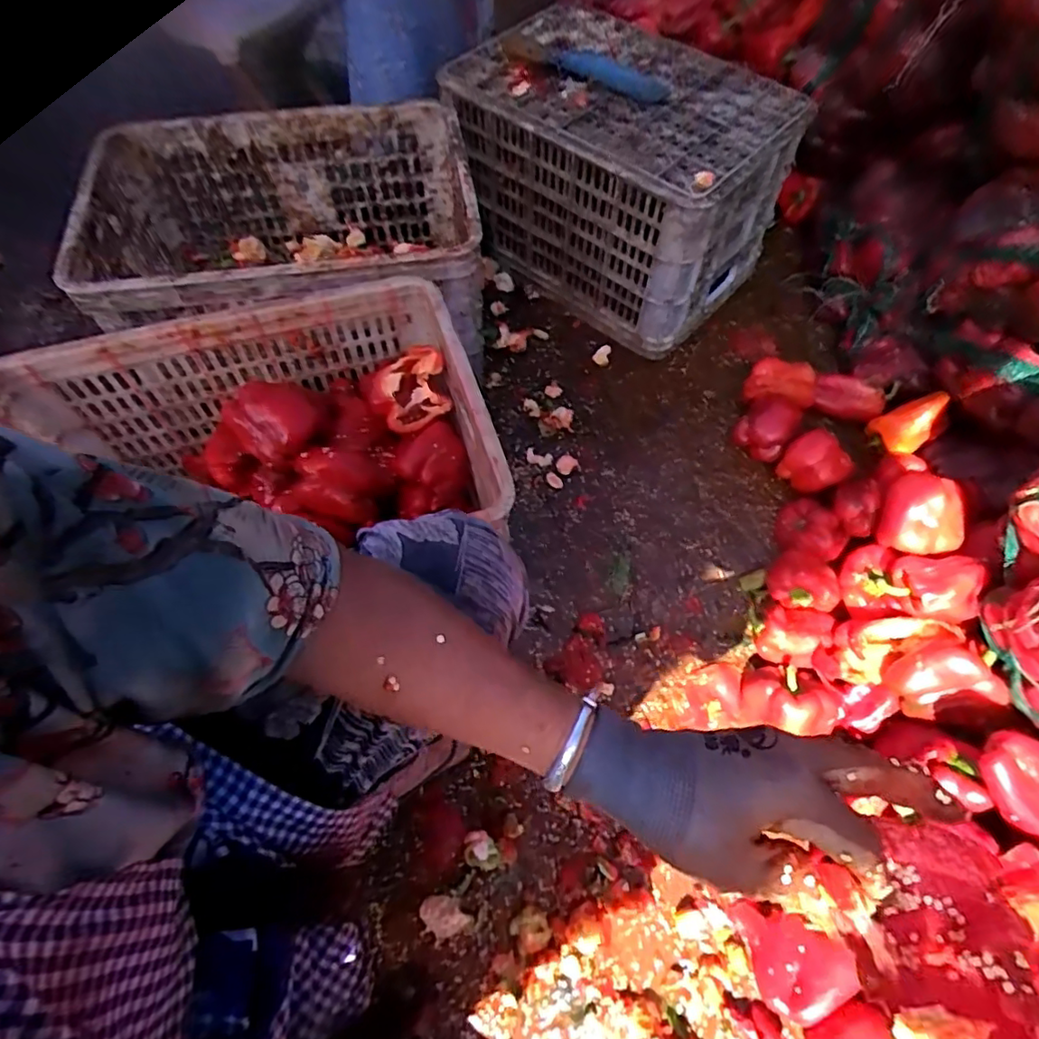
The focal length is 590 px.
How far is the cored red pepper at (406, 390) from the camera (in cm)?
73.2
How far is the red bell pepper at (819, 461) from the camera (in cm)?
87.3
